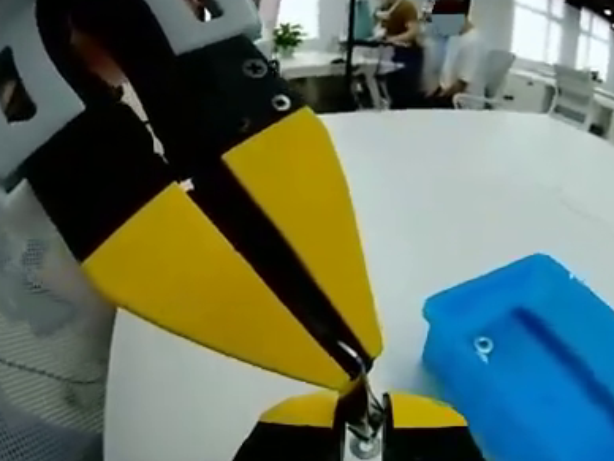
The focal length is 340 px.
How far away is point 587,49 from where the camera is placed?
3.46 m

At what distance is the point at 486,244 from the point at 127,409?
360mm

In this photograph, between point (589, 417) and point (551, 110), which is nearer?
point (589, 417)

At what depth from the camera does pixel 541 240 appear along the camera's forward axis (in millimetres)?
315

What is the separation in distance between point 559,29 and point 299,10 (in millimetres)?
3909

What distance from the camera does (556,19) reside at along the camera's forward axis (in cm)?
323.0

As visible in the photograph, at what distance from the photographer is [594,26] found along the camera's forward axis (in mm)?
3177

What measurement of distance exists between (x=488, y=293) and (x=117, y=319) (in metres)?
0.30

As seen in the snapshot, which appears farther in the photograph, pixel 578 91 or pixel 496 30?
pixel 496 30

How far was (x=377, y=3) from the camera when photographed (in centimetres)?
163.4

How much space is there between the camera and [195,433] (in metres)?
0.17

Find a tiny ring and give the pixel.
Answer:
(483, 344)

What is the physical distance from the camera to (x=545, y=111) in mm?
2168

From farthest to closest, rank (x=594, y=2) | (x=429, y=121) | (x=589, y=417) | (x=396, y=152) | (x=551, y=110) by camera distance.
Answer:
(x=594, y=2) > (x=551, y=110) > (x=429, y=121) > (x=396, y=152) > (x=589, y=417)

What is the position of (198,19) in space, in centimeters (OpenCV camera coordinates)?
(-2.6, -4.5, 6.0)

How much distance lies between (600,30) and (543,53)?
163.8 centimetres

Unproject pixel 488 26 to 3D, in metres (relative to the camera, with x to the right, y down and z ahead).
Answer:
(1.974, -2.372, 2.885)

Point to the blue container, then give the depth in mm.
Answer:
(515, 419), 123 mm

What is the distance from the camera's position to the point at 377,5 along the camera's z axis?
1626mm
